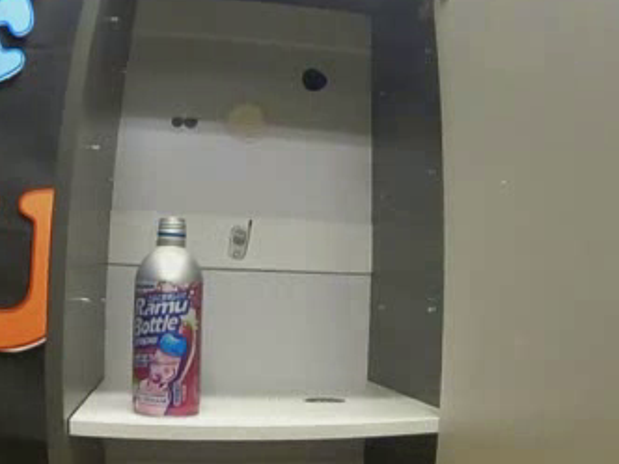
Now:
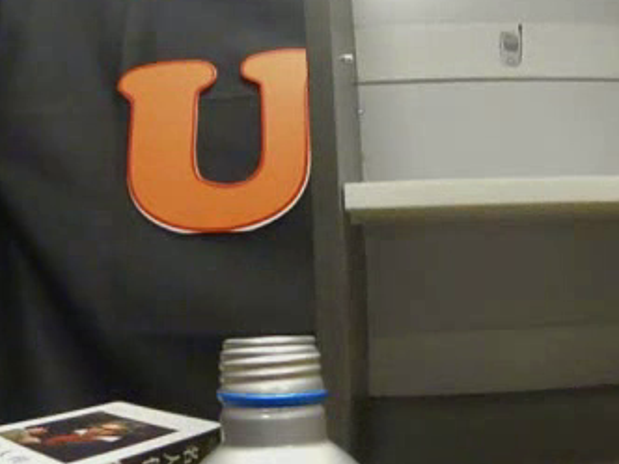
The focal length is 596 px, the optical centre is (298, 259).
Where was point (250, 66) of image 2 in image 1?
[27, 201]
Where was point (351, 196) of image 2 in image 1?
[74, 427]
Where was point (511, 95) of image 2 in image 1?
[231, 284]
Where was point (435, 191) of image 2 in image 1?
[129, 428]
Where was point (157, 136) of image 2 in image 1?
out of view
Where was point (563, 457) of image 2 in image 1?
out of view
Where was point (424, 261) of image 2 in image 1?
hidden
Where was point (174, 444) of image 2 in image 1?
out of view
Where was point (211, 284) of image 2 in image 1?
out of view
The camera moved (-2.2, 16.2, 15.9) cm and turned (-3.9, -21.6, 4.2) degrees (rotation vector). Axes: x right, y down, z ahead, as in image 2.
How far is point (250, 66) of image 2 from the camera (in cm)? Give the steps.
Same point in image 1: (27, 201)
Lens distortion: too large to triangulate
Estimated depth: about 80.7 cm
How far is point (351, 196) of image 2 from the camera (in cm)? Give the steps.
Same point in image 1: (74, 427)
Lens distortion: too large to triangulate
Estimated depth: about 31.2 cm
